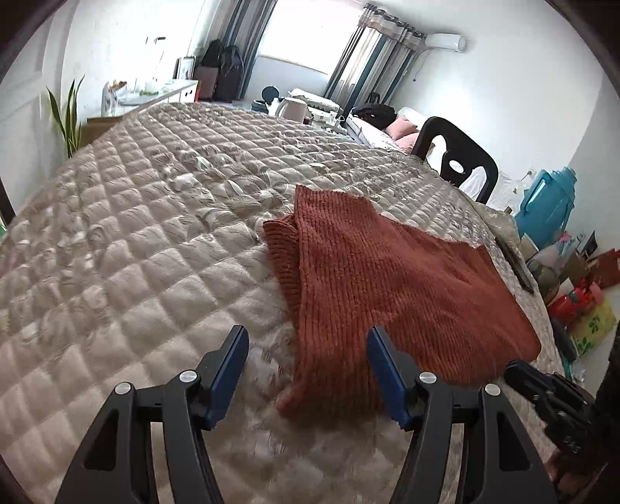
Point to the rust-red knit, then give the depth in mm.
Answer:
(387, 279), 168 mm

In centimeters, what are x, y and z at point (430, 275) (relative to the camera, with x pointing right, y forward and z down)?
(11.0, 19.3, 0.7)

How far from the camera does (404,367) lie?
3.20 inches

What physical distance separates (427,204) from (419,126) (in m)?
2.910

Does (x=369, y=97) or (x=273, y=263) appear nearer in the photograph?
(x=273, y=263)

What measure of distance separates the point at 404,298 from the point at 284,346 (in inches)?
3.57

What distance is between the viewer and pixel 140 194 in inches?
6.56

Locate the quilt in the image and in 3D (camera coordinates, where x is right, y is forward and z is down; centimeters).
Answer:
[135,240], at (-12.1, 13.8, -1.9)

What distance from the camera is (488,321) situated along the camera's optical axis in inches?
7.38

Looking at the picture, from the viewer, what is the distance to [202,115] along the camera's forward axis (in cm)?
32.9

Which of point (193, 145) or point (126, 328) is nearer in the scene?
point (126, 328)

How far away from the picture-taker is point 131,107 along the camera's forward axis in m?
0.983

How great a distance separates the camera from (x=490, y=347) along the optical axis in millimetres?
162

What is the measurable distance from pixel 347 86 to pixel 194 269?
14.282 ft

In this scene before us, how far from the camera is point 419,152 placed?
0.560m

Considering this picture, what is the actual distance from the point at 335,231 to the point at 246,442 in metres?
0.154

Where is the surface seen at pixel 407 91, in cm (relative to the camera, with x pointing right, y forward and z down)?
(171.7, 296.7, -297.4)

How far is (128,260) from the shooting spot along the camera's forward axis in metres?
0.127

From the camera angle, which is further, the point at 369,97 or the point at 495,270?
the point at 369,97
